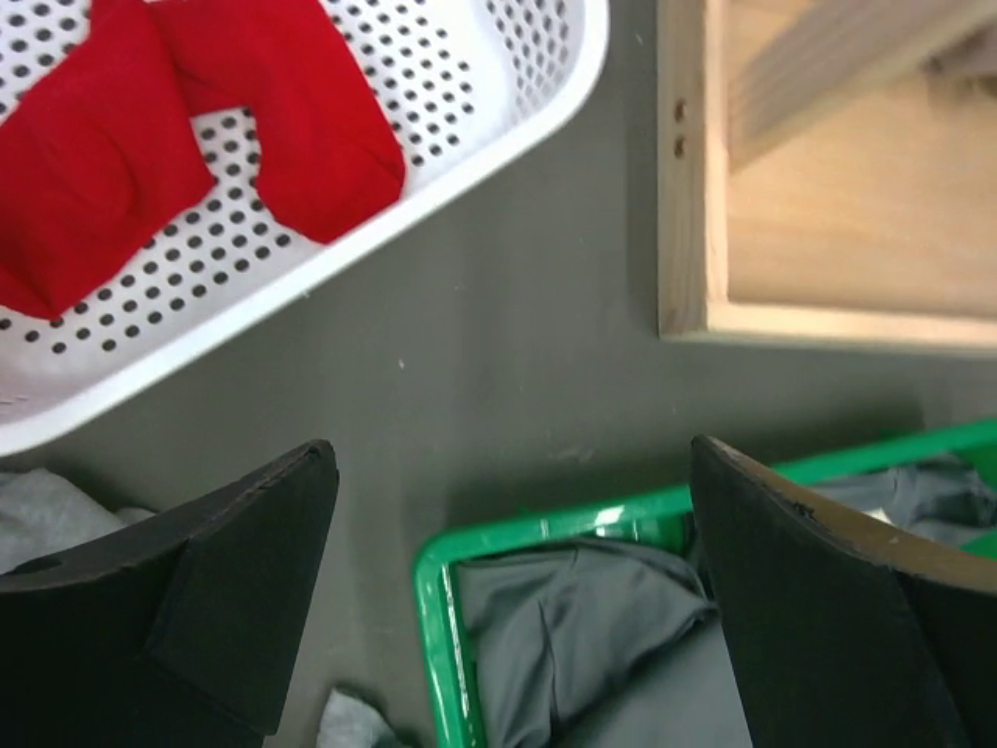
In image coordinates, the gripper lies on the following side of the red sock seen at (102, 162): right.
With respect to the red sock seen at (102, 162), the white basket seen at (475, 78) is positioned to the right in the frame.
